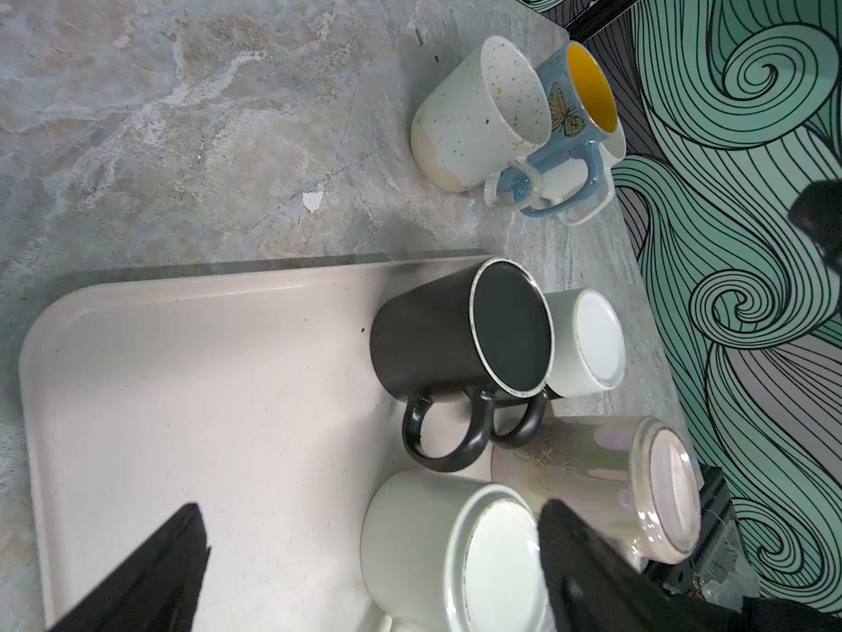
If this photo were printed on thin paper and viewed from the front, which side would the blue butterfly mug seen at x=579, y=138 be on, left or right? right
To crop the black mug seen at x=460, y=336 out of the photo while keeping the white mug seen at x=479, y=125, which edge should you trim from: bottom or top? bottom
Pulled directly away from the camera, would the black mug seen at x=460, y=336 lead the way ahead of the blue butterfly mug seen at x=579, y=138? no
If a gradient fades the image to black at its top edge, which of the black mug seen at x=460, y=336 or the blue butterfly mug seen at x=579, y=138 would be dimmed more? the blue butterfly mug
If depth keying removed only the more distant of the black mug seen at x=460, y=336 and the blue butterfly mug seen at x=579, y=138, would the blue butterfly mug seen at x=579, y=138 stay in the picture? no
